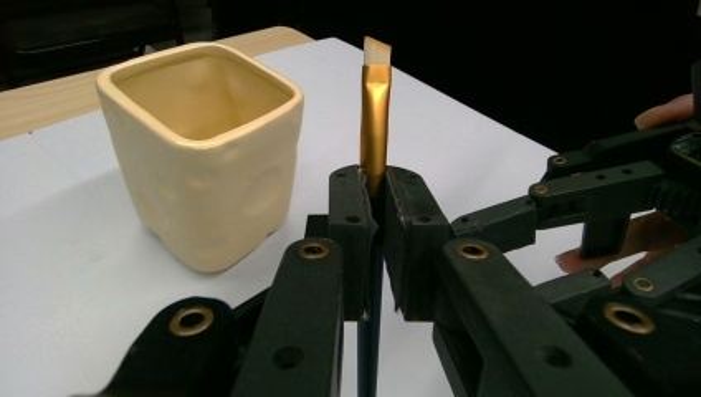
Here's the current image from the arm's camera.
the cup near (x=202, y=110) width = 10 cm.
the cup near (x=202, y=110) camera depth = 24 cm.
